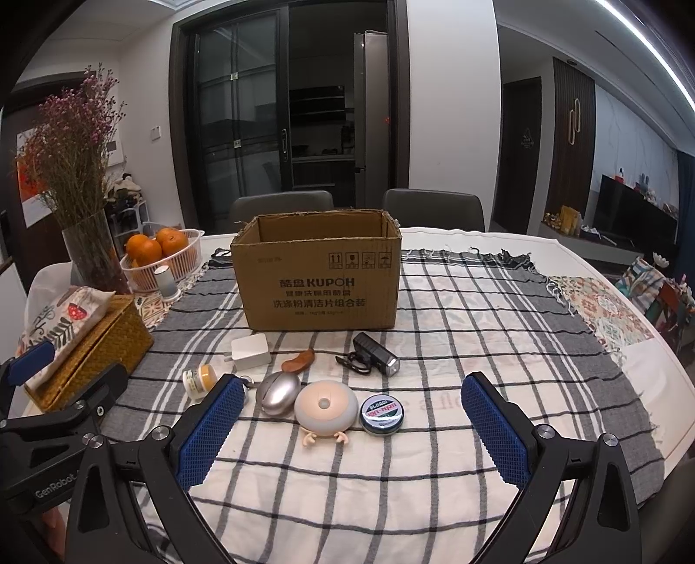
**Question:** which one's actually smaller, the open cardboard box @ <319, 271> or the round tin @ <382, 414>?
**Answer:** round tin

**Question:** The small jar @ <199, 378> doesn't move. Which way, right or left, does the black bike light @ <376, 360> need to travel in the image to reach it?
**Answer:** left

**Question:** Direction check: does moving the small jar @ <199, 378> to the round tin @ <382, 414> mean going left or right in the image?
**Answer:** right

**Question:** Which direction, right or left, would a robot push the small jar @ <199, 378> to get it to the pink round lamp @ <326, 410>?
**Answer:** right

